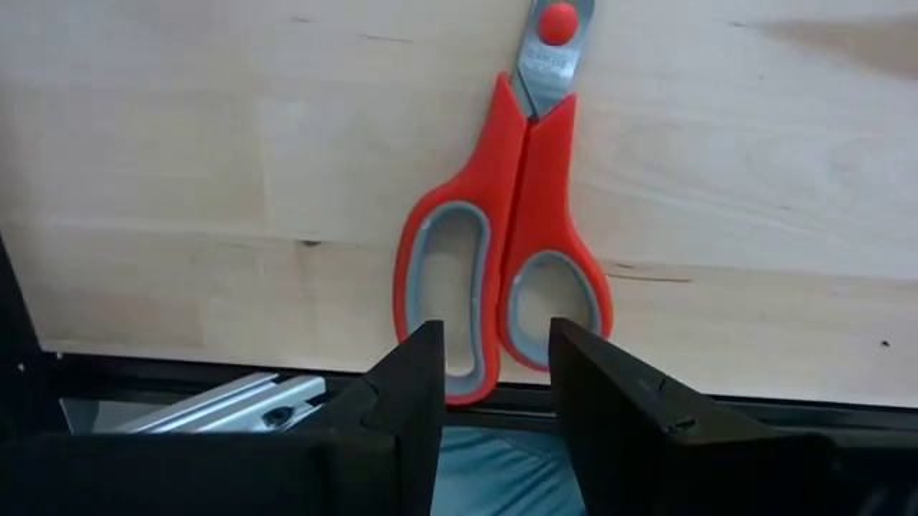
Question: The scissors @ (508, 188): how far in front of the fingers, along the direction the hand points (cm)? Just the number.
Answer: 5

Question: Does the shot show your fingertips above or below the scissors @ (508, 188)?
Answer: Below.

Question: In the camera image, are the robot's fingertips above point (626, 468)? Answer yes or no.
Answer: Yes.

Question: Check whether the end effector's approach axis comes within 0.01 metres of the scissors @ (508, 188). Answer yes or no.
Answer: No.

